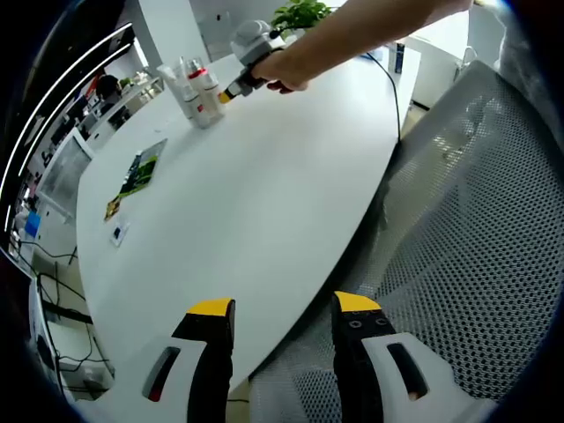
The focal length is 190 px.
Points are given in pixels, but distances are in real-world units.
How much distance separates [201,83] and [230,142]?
16.6cm

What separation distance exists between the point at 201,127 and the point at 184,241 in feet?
0.904

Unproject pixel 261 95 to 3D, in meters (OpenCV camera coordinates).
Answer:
(-0.062, -0.295, 0.410)

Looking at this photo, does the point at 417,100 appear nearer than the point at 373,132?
No

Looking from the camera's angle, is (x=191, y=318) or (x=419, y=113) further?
(x=419, y=113)

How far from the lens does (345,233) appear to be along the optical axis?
0.207 meters

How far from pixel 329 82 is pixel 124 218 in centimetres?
59.4

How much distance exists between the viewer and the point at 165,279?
20.5cm

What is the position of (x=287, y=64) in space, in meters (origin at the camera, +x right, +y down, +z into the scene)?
(0.003, -0.206, 0.204)

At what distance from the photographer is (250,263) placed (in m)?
0.205

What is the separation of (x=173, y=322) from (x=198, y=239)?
0.120 m

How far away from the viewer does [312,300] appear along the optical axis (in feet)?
0.584

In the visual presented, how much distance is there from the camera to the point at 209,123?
0.367 metres

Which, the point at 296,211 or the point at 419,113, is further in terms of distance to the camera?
the point at 419,113

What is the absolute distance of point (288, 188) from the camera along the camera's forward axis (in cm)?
24.9

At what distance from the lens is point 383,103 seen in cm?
33.8

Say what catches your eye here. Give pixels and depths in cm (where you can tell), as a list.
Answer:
- black cable (393, 83)
- grey mesh chair (477, 220)
- green card (141, 169): 34.1 cm

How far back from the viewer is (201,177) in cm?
28.6
